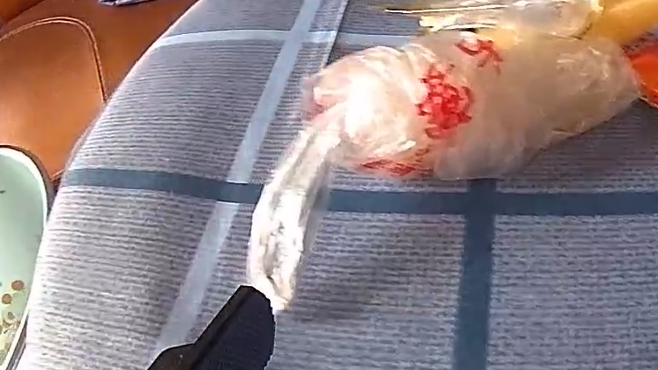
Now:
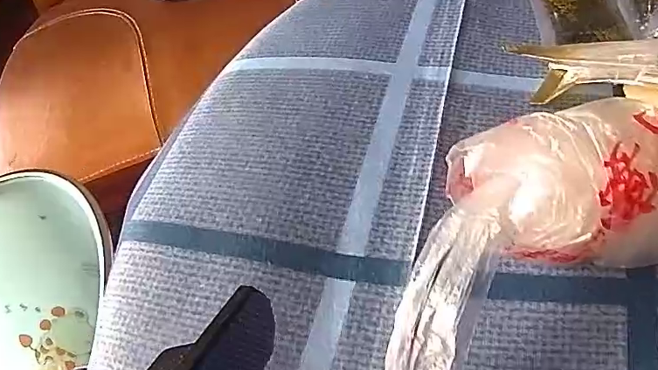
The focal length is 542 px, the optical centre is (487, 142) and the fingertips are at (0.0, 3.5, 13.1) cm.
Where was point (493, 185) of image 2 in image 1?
[335, 107]
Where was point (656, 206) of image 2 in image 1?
[473, 117]
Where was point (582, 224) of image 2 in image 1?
[405, 134]
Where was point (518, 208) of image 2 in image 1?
[352, 122]
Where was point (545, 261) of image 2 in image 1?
[386, 173]
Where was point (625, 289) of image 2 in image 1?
[465, 200]
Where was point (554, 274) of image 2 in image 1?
[400, 189]
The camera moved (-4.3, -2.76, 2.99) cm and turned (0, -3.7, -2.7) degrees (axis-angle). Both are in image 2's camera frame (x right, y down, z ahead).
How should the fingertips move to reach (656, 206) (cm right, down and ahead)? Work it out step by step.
Match in image 1: (473, 117)
Lens distortion: small
Corrected for the turn = (473, 117) rotated by (0, 3.7, 2.7) degrees = (509, 117)
Parallax in x = 509 - 656 = -147 px
Pixels from centre = 509 - 487 = 22 px
Depth = (focal length × move right - pixels from centre × move ahead) / parallax = (542 × (-4.3) - 22 × 2.99) / (-147) = (-2330.6 - 65.78) / (-147) = -2396.38 / (-147) = 16.3 cm
Right of the camera ≈ 5.3 cm
Down from the camera ≈ 2.0 cm
Offset = (right, down, depth) - fingertips = (5.3, 2.0, 16.3) - (0.0, 3.5, 13.1) = (5.3, -1.5, 3.2) cm
Would the fingertips close on that exact spot? no
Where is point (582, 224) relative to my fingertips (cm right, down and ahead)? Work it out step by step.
Match in image 1: (405, 134)
Lens distortion: small
Corrected for the turn = (405, 134) rotated by (0, 3.7, 2.7) degrees = (441, 131)
Parallax in x = 441 - 582 = -141 px
Pixels from centre = 441 - 487 = -46 px
Depth = (focal length × move right - pixels from centre × move ahead) / parallax = (542 × (-4.3) - (-46) × 2.99) / (-141) = (-2330.6 - (-137.54)) / (-141) = -2193.06 / (-141) = 15.6 cm
Right of the camera = (x - centre x) × depth / focal length = (582 - 487) × 15.6 / 542 = 2.7 cm
Down from the camera = (y - centre y) × depth / focal length = (224 - 142) × 15.6 / 542 = 2.4 cm
Offset = (right, down, depth) - fingertips = (2.7, 2.4, 15.6) - (0.0, 3.5, 13.1) = (2.7, -1.1, 2.5) cm
Would the fingertips close on that exact spot? no
